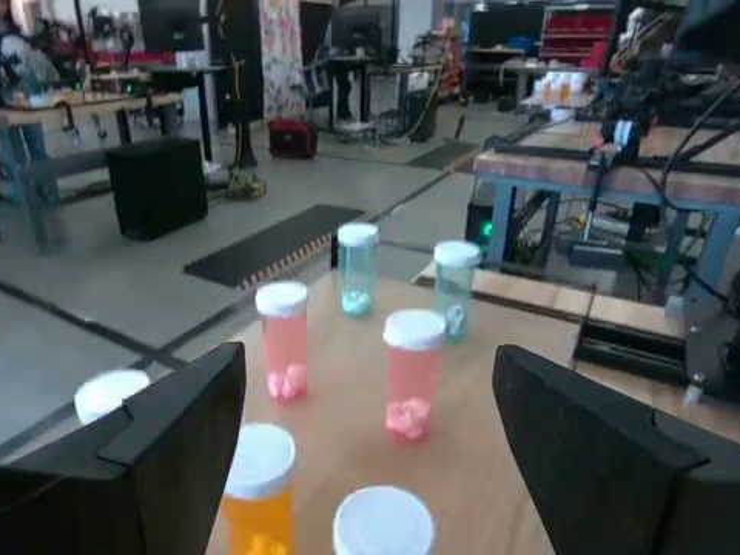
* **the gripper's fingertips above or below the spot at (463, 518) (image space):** above
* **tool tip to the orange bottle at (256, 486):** 65 millimeters
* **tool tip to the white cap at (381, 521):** 52 millimeters
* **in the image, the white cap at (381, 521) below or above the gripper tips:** below
